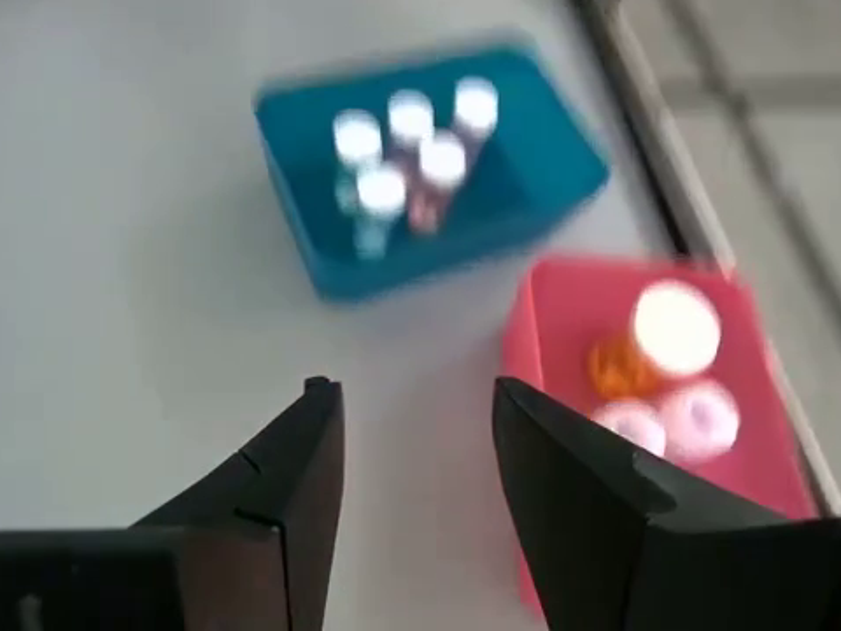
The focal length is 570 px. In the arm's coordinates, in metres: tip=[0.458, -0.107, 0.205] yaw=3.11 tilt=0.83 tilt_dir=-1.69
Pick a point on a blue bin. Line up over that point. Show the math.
Blue bin: at (416, 265)
Going straight down, the gripper lands at: (360, 525)
Offset right in the picture ~ 0.027 m
Offset up in the picture ~ 0.136 m
Picture right, in the arm's axes = (cos(yaw), sin(yaw)) = (cos(3.11), sin(3.11)) = (-1.000, 0.032)
Picture up, in the arm's axes = (-sin(yaw), cos(yaw)) = (-0.032, -1.000)
Move = offset right * picture right + offset up * picture up = 0.027 * (-1.000, 0.032) + 0.136 * (-0.032, -1.000) = (-0.031, -0.135) m
Target = tip + move = (0.458, -0.107) + (-0.031, -0.135) = (0.427, -0.242) m
Distance to move = sqrt((-0.031)**2 + (-0.135)**2) = 0.139 m
Lined up before moving (within 0.02 m)? 0.139 >= 0.02, so no
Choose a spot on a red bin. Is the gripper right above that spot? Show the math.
Red bin: at (552, 325)
Going straight down, the gripper lands at: (360, 525)
Offset right in the picture ~ 0.114 m
Offset up in the picture ~ 0.115 m
Picture right, in the arm's axes = (cos(yaw), sin(yaw)) = (cos(3.11), sin(3.11)) = (-1.000, 0.032)
Picture up, in the arm's axes = (-sin(yaw), cos(yaw)) = (-0.032, -1.000)
Move = offset right * picture right + offset up * picture up = 0.114 * (-1.000, 0.032) + 0.115 * (-0.032, -1.000) = (-0.118, -0.111) m
Target = tip + move = (0.458, -0.107) + (-0.118, -0.111) = (0.340, -0.218) m
Distance to move = sqrt((-0.118)**2 + (-0.111)**2) = 0.162 m
Lined up (within 0.02 m)? 0.162 >= 0.02, so no
